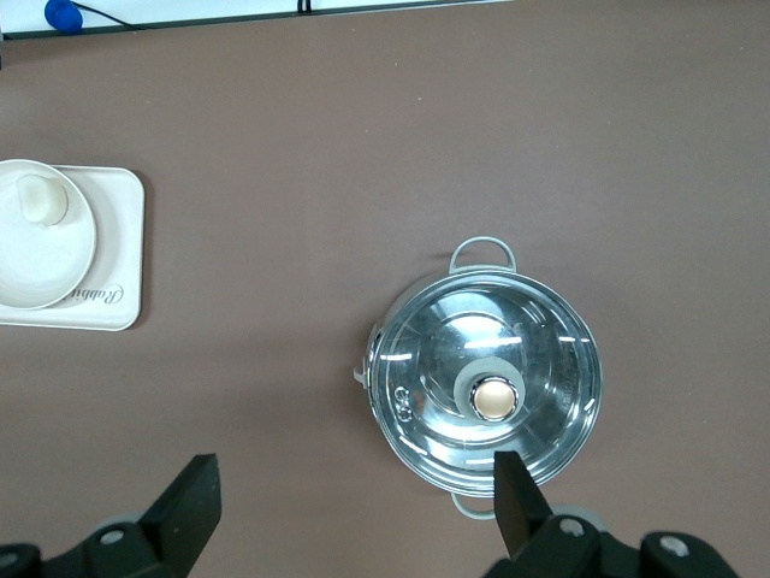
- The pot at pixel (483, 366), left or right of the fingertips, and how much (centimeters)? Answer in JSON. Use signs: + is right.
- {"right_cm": 10.7}
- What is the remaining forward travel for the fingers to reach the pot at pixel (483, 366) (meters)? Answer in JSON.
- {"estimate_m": 0.288}
